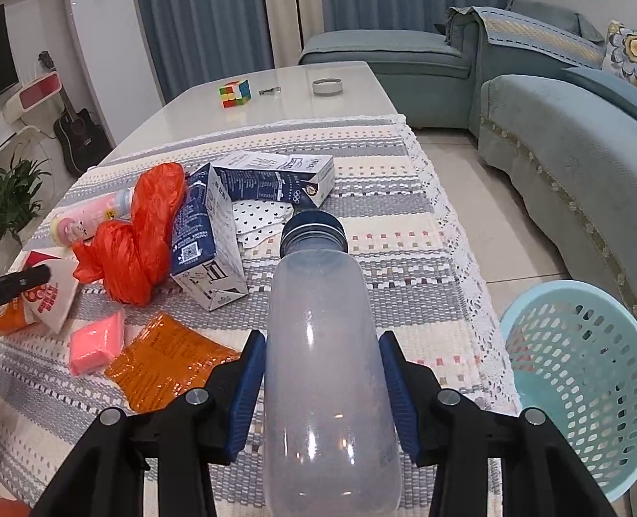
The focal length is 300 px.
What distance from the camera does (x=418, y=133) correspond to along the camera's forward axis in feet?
4.176

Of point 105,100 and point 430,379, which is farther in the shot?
point 105,100

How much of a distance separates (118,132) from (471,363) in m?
2.300

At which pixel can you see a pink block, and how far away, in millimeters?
(98, 345), 187 millimeters

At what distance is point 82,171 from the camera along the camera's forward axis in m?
1.531

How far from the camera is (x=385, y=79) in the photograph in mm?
1055

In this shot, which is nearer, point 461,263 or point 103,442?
point 103,442

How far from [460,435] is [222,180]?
31.2 centimetres

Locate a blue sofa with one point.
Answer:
(619, 193)

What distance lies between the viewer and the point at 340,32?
1.493 meters

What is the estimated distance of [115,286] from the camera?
0.207 metres

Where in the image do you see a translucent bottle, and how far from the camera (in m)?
(330,389), 0.094 m

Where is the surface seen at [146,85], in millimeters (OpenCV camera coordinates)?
(-1189, -1204, 1584)

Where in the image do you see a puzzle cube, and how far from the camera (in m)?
[236, 92], 0.617 m

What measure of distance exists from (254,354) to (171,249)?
0.148 meters

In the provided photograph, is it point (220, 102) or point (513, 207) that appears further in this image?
point (513, 207)

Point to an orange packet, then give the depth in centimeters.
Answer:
(169, 365), 18.5 centimeters

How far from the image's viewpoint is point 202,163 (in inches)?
16.72

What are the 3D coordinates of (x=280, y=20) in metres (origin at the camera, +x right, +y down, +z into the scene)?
(-0.275, -1.665, 1.609)

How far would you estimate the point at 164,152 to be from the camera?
1.619ft

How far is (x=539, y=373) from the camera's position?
0.365m

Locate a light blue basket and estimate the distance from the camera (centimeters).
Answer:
(570, 286), 26.7 centimeters

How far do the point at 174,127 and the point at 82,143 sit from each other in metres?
1.616
